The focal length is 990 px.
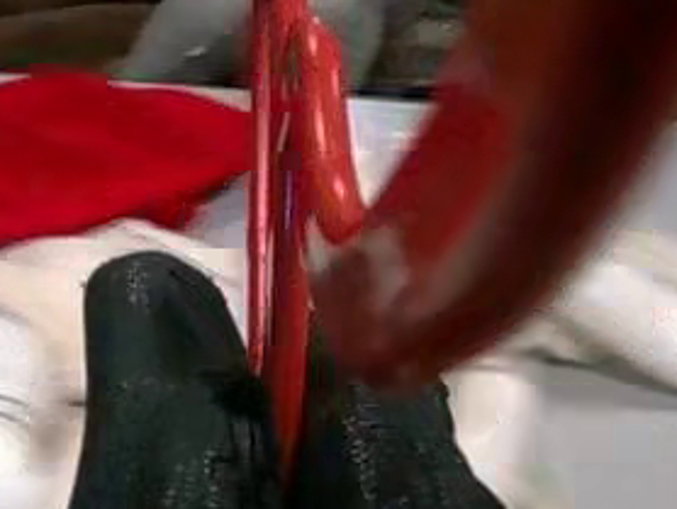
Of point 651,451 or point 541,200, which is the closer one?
point 541,200

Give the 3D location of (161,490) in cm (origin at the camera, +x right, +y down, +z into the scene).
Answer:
(-1.1, 1.5, 6.3)

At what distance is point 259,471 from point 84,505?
12mm

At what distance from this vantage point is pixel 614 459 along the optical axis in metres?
0.35

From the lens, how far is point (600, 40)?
5.4 cm

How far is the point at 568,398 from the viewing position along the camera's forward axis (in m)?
0.37

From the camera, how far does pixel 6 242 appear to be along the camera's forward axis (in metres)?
0.38

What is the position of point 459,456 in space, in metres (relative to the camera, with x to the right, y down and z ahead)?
(0.008, 0.015, 0.074)

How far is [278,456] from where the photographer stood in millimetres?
73

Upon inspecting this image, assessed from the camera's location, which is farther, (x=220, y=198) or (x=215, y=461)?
(x=220, y=198)

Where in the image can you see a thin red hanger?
(269, 47)

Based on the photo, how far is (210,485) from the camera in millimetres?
64

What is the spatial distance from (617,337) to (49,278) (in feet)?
0.69

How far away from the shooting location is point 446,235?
0.213 ft

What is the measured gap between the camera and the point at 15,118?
17.13 inches

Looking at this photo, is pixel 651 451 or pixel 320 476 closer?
pixel 320 476
